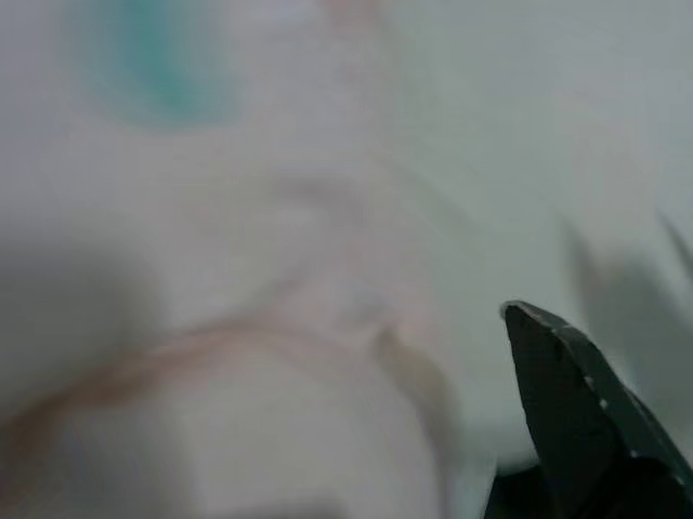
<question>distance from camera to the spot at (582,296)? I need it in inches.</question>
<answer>11.4 inches</answer>
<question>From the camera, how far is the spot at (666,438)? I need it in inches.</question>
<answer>2.6 inches</answer>
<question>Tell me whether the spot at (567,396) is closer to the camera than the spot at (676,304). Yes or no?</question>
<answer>yes</answer>
